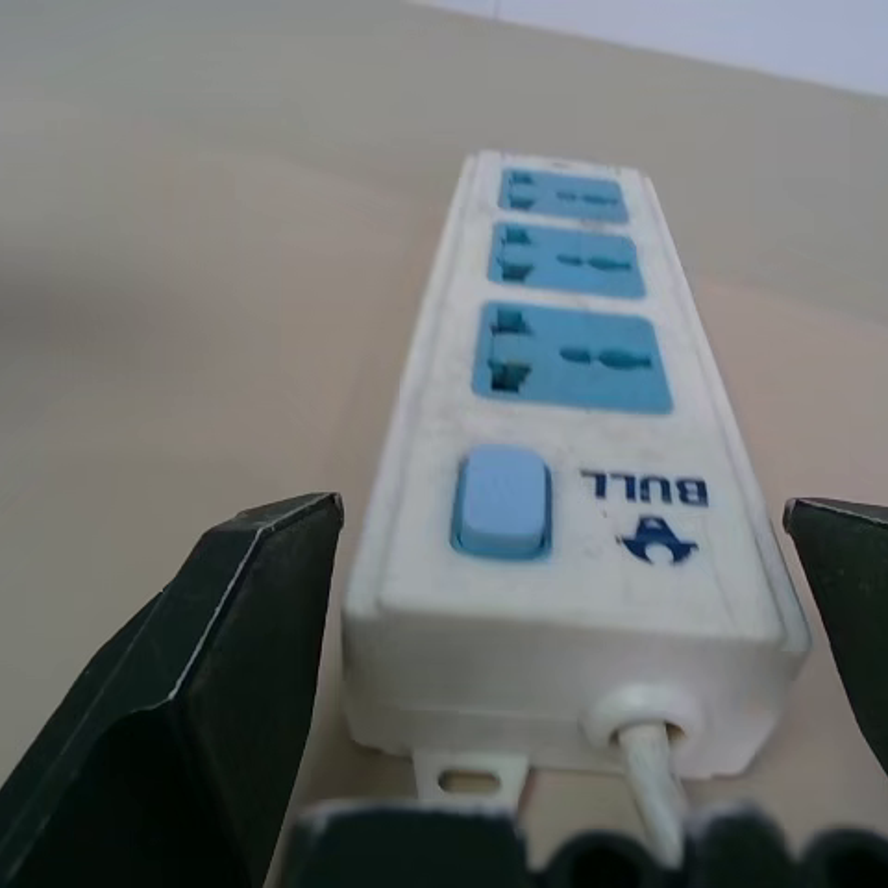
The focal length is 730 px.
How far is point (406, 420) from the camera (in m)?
0.115
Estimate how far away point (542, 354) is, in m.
0.132
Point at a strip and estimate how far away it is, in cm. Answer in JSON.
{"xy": [574, 500], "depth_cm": 10.2}
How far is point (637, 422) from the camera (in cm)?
11.8
